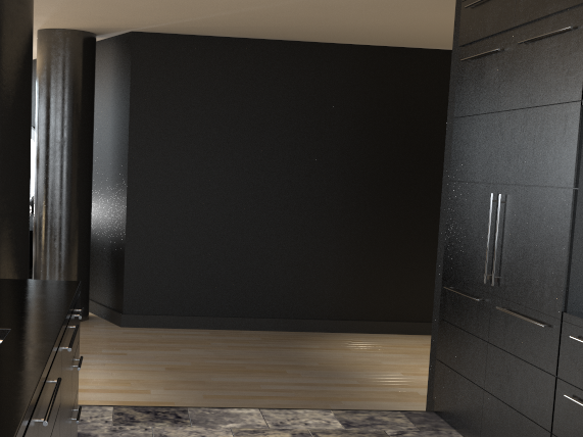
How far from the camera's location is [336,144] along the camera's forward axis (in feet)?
28.3

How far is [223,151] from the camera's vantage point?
8.44 meters

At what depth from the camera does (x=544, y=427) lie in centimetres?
379

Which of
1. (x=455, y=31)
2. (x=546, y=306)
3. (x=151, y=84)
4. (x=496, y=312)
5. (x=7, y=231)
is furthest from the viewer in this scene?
(x=151, y=84)

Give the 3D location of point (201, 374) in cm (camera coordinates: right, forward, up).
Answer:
(-67, 665, -116)

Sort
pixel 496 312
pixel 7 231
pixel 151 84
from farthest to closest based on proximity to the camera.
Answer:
1. pixel 151 84
2. pixel 7 231
3. pixel 496 312

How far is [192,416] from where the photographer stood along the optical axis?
473 centimetres

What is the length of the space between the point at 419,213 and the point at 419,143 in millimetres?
670

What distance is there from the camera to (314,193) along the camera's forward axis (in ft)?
28.3

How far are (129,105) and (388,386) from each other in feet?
11.7

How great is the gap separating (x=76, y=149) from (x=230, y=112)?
1.48 m

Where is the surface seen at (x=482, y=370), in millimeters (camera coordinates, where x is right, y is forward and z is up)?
(930, 4461, -744)

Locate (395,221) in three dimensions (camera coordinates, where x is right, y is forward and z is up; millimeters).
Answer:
(992, 8772, -30)

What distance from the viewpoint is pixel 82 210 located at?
8.44m

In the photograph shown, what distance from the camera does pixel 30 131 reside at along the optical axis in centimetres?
487

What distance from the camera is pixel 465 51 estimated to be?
4.98 meters

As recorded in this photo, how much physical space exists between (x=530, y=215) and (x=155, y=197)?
4894 mm

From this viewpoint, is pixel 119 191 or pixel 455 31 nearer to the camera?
pixel 455 31

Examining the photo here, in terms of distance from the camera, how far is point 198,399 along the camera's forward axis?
5913mm

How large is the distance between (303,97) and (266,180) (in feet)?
2.76

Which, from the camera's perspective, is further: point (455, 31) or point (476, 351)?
point (455, 31)

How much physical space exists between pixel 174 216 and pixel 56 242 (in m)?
1.14
